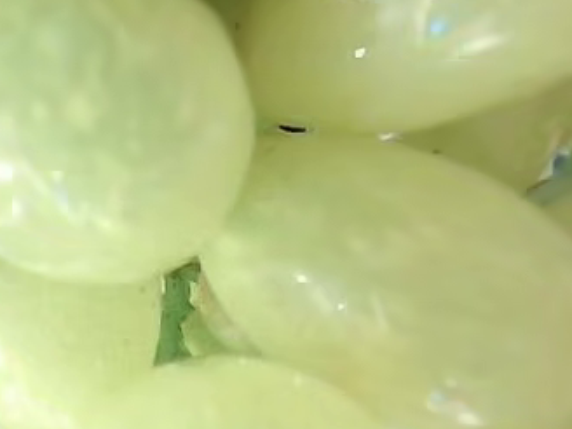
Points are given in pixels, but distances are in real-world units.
Operator: Estimate the distance that separates the spot at pixel (220, 358) and the spot at pixel (276, 220). Reply in plain English.
Robot: Best guess: 17 millimeters.
Operator: So how far away from us is the spot at pixel (511, 279) in this picture? Reply in plain English.
Robot: I'd say 67 millimeters.
Operator: What's the z-distance of the spot at pixel (42, 354) from the camera? Reply in plain English.
Robot: Approximately 65 millimeters.
Operator: Give the depth of the spot at pixel (295, 401) relative to the camera. Reply in plain English.
Robot: 60 millimeters, roughly.
